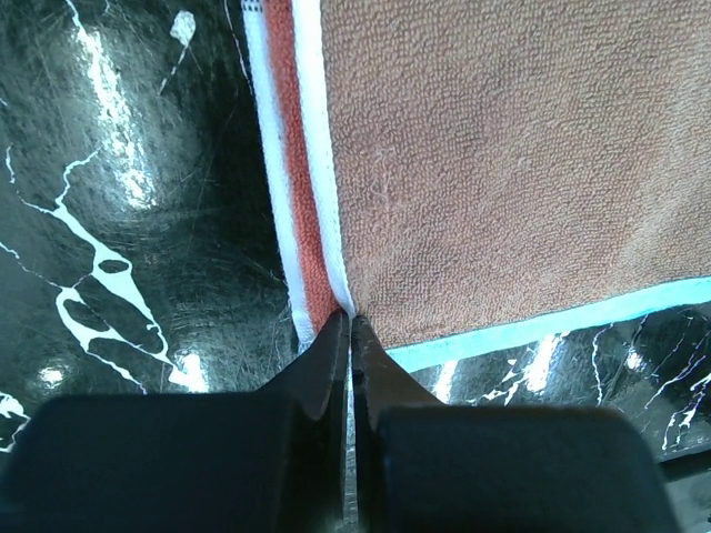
Depth ordering question: the point at (394,207) in front of the point at (329,53) relative to the camera? Write 1 for yes and 0 for no. 0
Say how far the point at (329,53) is from the point at (550,201). No need to be exact. 9 cm.
Figure out the depth difference between the point at (610,297) and the closer point at (359,366)
No need to be exact. 8 cm.
Could you estimate how far the point at (377,201) is from the camera? No need to be exact. 13 cm.
how far is it the point at (394,207) to the point at (610,297)
No need to be exact. 11 cm.
Depth estimate for the point at (550,201), please. No need to be exact. 14 cm.
How far into the scene is the point at (482,219), counting from the camera? No need to be exact. 14 cm.
what is distance between the point at (482,219) and the point at (359,366)
No need to be exact. 7 cm.
